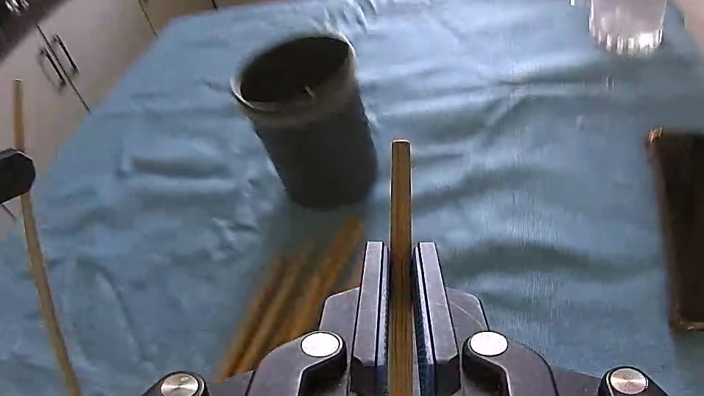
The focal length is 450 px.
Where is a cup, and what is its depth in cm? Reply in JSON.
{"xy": [309, 130], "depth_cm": 27.2}
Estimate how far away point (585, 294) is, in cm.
24.0
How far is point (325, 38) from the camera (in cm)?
30.2
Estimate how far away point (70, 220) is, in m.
0.359
